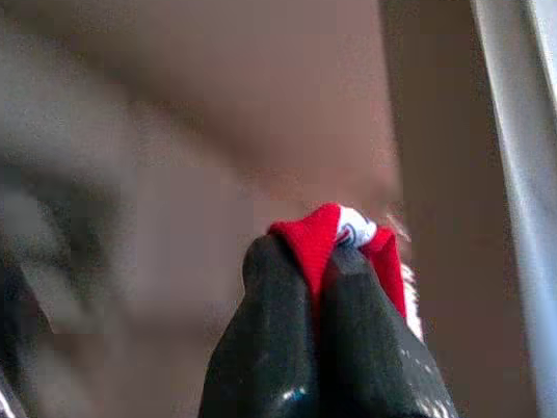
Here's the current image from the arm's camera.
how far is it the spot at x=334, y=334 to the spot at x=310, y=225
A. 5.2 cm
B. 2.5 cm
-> B
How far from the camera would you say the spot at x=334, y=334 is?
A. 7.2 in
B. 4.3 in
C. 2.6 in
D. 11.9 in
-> C
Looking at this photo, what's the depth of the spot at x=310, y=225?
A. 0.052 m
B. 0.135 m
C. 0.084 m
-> C
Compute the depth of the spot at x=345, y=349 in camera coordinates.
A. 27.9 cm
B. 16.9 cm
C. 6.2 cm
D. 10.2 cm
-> C
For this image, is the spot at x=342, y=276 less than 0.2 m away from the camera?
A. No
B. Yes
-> B
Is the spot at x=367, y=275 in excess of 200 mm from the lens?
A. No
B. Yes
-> A
